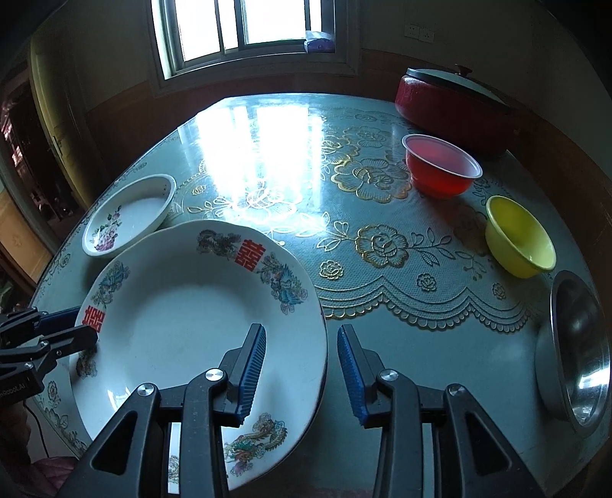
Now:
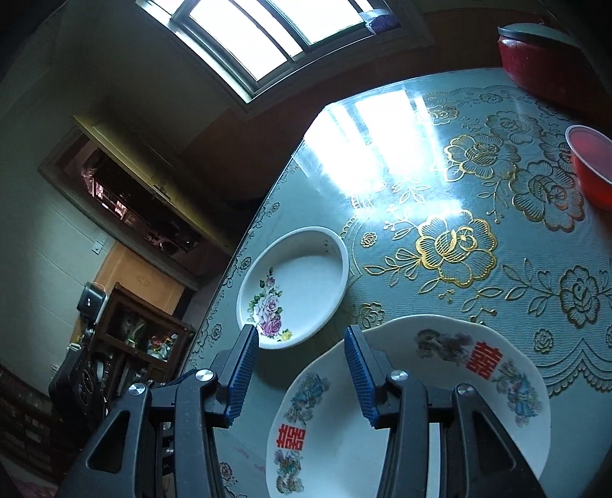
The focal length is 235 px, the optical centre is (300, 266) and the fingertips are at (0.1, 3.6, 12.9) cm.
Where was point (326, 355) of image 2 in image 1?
[131, 249]
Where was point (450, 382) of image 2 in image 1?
[221, 274]
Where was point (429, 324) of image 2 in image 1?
[209, 226]
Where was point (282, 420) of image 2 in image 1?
[89, 302]
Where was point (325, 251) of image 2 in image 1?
[162, 194]
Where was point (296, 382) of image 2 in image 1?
[105, 269]
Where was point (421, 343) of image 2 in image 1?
[201, 241]
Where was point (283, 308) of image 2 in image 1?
[118, 234]
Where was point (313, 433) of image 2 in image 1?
[110, 318]
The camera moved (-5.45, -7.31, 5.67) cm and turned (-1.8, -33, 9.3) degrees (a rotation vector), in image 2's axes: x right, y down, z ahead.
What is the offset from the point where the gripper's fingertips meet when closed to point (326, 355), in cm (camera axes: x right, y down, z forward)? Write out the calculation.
In image 1: (131, 249)
Lens distortion: noticeable, but triangulation still works here
With the camera's turn undone = (131, 249) rotated by (1.8, 33, -9.3) degrees = (287, 258)
Disparity in y = 258 - 355 = -97 px
Pixels from centre = 258 - 266 = -8 px
Depth = (focal length * move down - pixels from centre * move ahead) / disparity = (235 * (-7.31) - (-8) * 5.67) / (-97) = (-1717.85 - (-45.36)) / (-97) = -1672.49 / (-97) = 17.2 cm
Right of the camera ≈ 2.0 cm
Down from the camera ≈ 6.9 cm
Offset = (right, down, depth) - fingertips = (2.0, 6.9, 17.2) - (0.1, 3.6, 12.9) = (1.9, 3.3, 4.3) cm
Would closing now pinch that exact spot? no
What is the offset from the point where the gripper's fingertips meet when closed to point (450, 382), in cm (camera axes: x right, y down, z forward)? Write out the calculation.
In image 1: (221, 274)
Lens distortion: too large to triangulate
Estimated depth ≈ 12.0 cm
Right of the camera ≈ 10.1 cm
Down from the camera ≈ 7.8 cm
Offset = (right, down, depth) - fingertips = (10.1, 7.8, 12.0) - (0.1, 3.6, 12.9) = (10.0, 4.2, -0.9) cm
Would closing now pinch that exact spot? no
